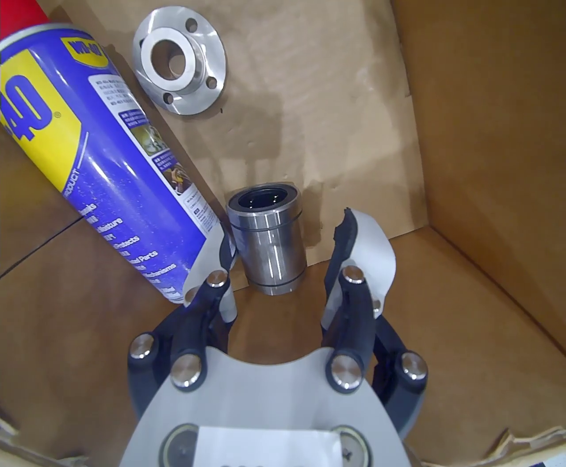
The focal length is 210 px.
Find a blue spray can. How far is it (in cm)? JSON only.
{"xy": [101, 177], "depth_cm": 10.3}
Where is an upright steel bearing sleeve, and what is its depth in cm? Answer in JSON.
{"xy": [269, 247], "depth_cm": 14.0}
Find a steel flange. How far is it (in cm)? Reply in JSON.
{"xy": [180, 70], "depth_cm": 12.7}
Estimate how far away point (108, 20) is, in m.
0.111
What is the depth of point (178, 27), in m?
0.109
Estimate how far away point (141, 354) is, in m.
0.069
